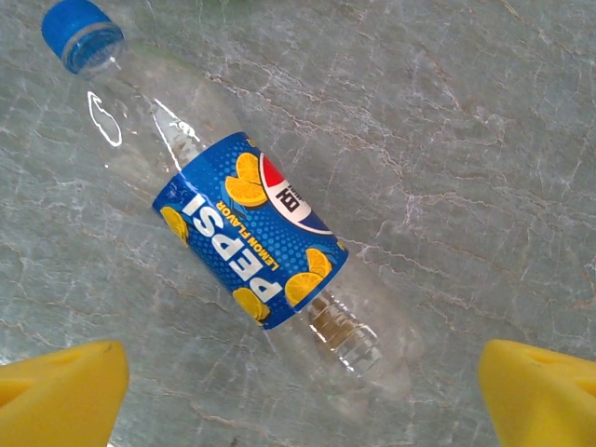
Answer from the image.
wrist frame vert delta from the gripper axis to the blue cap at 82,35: up: 7.6 centimeters
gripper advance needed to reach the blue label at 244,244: 6.5 centimeters
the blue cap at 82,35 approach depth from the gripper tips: 10.4 centimeters
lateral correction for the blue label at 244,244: left
